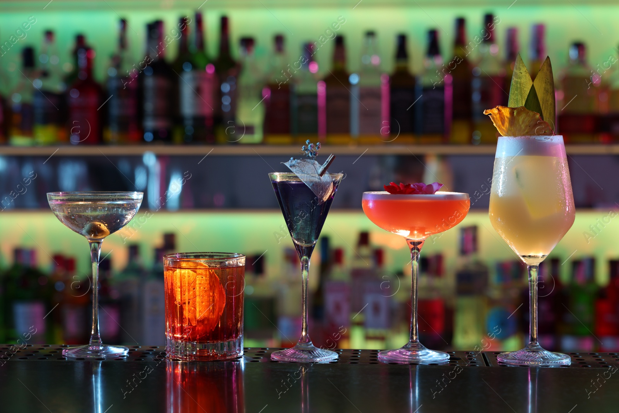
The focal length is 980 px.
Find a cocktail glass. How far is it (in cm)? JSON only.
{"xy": [532, 216], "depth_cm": 103.3}
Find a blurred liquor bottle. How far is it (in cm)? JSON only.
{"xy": [487, 84], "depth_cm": 214.9}
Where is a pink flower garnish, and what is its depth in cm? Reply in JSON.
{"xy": [413, 188], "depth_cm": 107.4}
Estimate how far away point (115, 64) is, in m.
2.300
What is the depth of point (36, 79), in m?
2.326
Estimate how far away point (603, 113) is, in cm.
216.2
